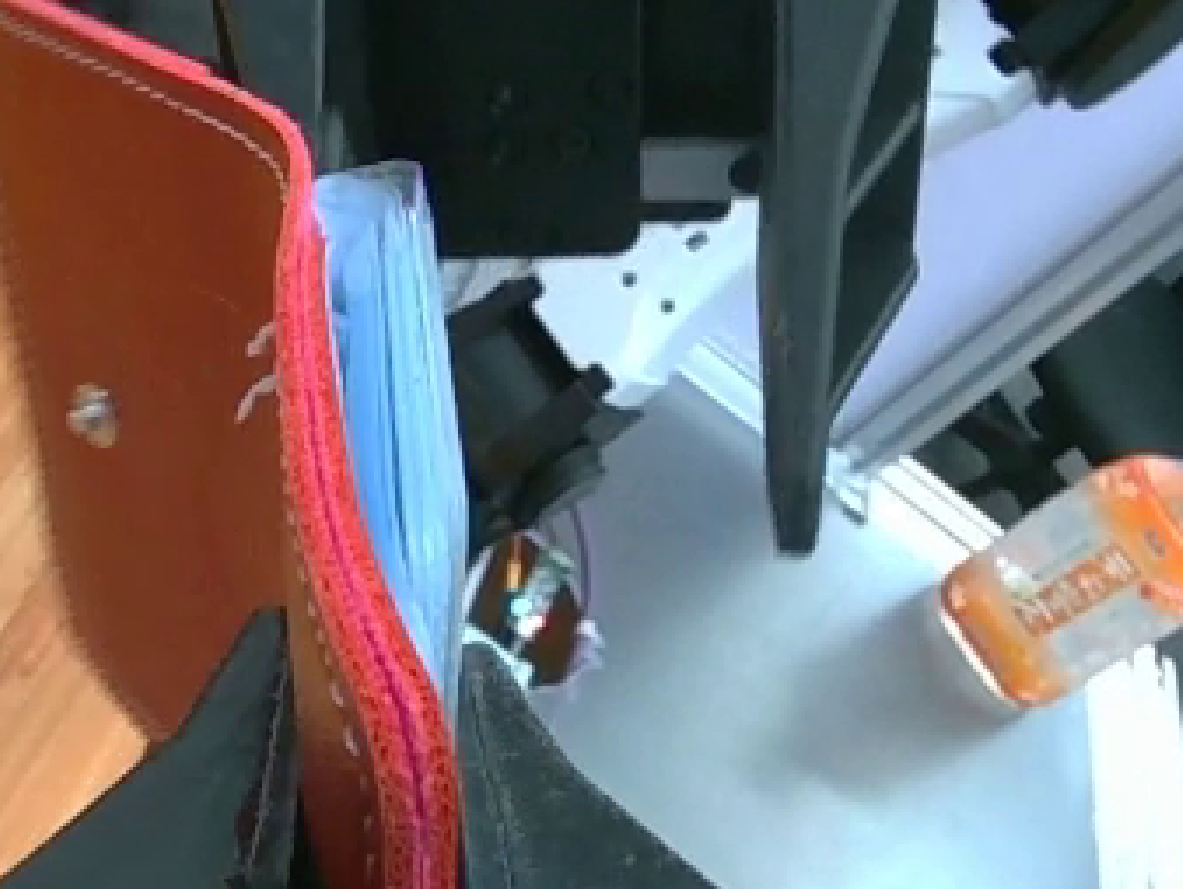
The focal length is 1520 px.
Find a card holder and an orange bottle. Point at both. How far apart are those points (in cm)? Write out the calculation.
Card holder: at (141, 166), depth ≈ 15.2 cm
Orange bottle: at (1111, 568), depth ≈ 82.9 cm
Offset across the image ≈ 42.6 cm
Depth offset = 82.9 - 15.2 = 67.7 cm
Straight-line distance = √(offset across the image² + depth offset²) = √(42.6² + 67.7²) = 80.0 cm
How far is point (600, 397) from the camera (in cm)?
58.6
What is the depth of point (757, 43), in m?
0.213
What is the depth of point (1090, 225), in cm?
83.3
